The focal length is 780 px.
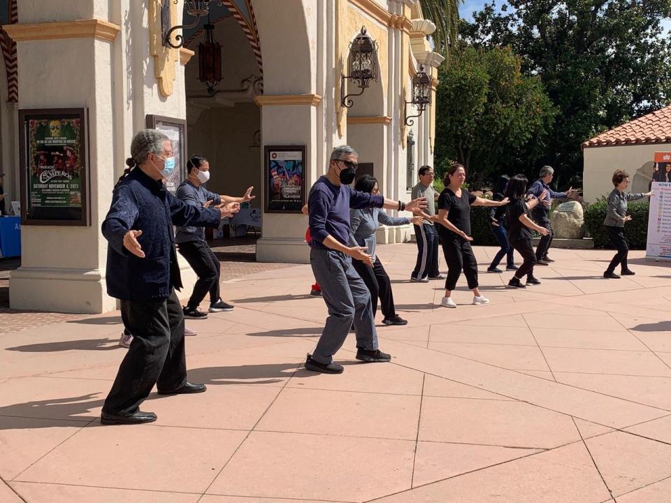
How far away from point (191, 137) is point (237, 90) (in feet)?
6.35

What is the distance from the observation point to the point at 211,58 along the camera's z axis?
1956cm

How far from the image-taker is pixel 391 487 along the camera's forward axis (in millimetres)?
3713

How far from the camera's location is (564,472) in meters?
3.90

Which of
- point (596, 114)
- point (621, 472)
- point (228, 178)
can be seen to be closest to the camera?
point (621, 472)

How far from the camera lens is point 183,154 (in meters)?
9.62

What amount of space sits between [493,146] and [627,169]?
43.0ft

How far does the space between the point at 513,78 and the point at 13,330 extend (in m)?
31.6

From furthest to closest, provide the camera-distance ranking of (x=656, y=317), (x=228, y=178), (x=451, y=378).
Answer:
(x=228, y=178)
(x=656, y=317)
(x=451, y=378)

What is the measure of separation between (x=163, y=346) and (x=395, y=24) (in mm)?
15018

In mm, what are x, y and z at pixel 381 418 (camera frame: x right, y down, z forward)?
(283, 1013, 4762)

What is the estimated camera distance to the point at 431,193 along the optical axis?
1177 centimetres

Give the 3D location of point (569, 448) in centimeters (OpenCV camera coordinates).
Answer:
(127, 107, 425)

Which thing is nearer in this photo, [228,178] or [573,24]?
[228,178]

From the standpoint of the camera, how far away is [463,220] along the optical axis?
8.86 meters

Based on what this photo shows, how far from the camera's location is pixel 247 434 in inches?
175

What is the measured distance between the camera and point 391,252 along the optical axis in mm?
15922

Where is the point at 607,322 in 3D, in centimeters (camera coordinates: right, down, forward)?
(282, 74, 813)

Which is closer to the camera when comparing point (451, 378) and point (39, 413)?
point (39, 413)

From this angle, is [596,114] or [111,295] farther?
[596,114]

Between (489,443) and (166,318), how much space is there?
2021 mm

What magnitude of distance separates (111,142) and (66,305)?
183 cm

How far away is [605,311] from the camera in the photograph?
348 inches
